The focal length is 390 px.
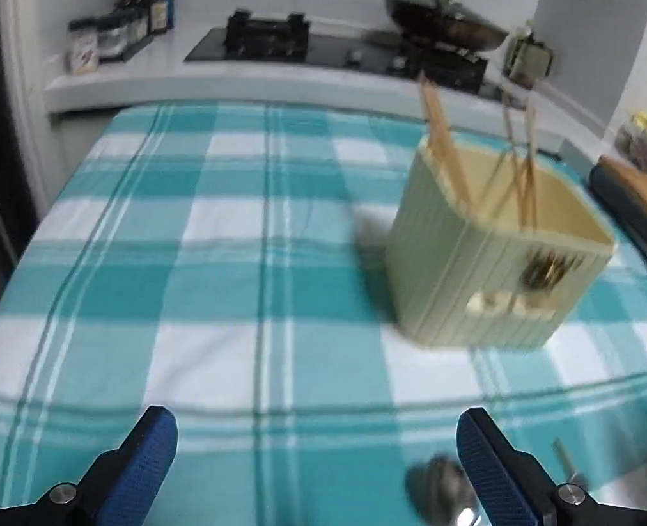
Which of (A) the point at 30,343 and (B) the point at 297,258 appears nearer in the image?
(A) the point at 30,343

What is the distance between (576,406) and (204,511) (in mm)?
313

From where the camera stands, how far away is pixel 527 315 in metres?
0.29

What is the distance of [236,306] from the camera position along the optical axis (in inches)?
12.16

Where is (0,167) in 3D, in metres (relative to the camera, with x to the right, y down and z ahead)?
(-0.585, -0.195, 0.530)

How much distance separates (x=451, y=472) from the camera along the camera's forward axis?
207mm

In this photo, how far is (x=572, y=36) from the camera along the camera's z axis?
2.848 feet

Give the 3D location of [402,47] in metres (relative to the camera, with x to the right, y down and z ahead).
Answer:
(0.209, -0.577, 0.925)

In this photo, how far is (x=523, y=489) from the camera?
7.0 cm

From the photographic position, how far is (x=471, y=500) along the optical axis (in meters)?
0.20

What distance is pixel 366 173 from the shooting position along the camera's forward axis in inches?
19.82

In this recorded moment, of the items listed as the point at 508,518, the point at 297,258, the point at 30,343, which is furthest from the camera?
the point at 297,258

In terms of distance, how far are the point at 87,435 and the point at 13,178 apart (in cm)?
60.6

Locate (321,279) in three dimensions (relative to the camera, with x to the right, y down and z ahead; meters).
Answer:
(-0.002, 0.014, 0.347)

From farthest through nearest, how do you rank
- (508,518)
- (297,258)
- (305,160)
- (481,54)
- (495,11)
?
(481,54), (495,11), (305,160), (297,258), (508,518)

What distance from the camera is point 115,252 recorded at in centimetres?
33.3

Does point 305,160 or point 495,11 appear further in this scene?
point 495,11

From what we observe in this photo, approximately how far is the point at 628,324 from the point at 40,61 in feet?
3.15

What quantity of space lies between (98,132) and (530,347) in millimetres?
741

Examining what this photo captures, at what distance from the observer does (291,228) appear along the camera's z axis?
0.39 m

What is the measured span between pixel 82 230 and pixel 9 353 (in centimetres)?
15.5

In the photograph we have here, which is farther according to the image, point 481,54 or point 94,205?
point 481,54

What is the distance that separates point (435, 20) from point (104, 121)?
0.70 meters
